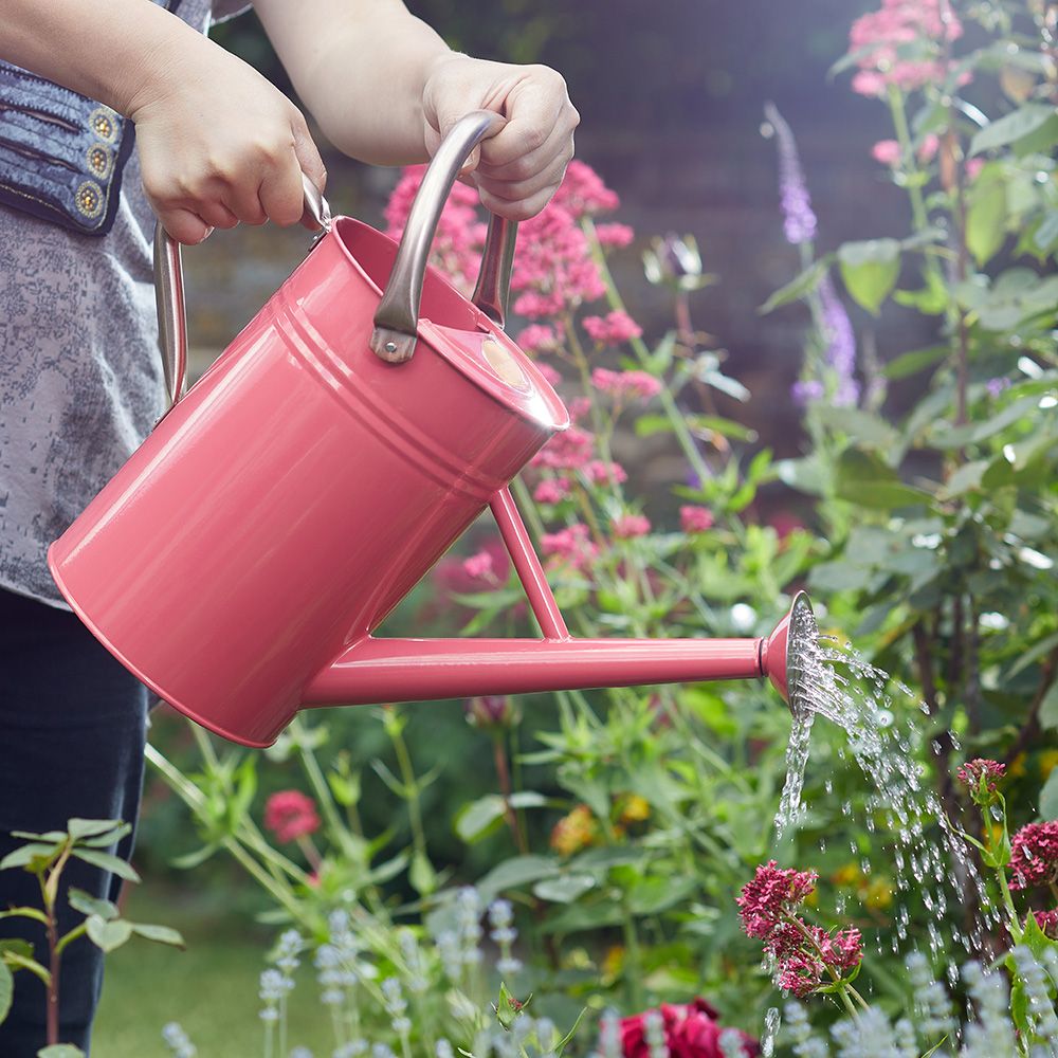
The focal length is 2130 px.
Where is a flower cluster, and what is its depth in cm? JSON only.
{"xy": [792, 930], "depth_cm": 117.2}
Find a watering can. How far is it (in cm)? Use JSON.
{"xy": [349, 497], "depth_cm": 117.2}
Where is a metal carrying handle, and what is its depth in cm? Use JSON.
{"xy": [421, 237], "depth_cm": 110.6}
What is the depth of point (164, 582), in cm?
118.4
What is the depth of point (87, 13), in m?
1.149
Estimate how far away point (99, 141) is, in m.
1.325
